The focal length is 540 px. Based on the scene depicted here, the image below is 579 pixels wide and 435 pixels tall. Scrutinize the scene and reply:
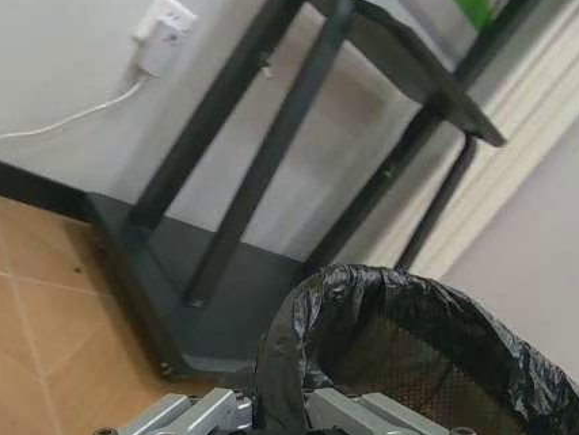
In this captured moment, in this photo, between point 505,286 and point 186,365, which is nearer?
point 186,365

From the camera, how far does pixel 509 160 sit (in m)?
1.454

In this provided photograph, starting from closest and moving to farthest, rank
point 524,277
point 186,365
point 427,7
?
point 186,365, point 427,7, point 524,277

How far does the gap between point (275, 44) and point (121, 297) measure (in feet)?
1.595

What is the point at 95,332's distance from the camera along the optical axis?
75.5 cm

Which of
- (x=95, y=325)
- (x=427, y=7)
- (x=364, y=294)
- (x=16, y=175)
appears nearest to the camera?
(x=364, y=294)

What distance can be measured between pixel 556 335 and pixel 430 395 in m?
1.324

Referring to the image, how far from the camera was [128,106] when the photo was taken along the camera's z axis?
3.120 ft

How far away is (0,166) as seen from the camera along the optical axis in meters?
0.874

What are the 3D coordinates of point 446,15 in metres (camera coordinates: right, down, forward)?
(0.343, -0.442, 1.251)

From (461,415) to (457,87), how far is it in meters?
0.732

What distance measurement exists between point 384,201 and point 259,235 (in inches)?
12.81

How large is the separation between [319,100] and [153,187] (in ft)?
1.444

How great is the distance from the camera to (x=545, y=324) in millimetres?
1458

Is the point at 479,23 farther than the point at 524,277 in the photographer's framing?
No

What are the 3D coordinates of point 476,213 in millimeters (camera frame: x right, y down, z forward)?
(508, -8, 1521)

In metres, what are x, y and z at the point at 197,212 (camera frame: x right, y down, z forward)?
(-0.203, -0.011, 1.168)

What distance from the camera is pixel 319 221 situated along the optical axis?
1420mm

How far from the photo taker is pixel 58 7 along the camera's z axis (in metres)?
0.802

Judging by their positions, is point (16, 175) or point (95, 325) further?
point (16, 175)

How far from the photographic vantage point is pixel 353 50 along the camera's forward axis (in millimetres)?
1166

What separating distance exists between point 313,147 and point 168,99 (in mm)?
391

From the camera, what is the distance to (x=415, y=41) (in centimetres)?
80.5
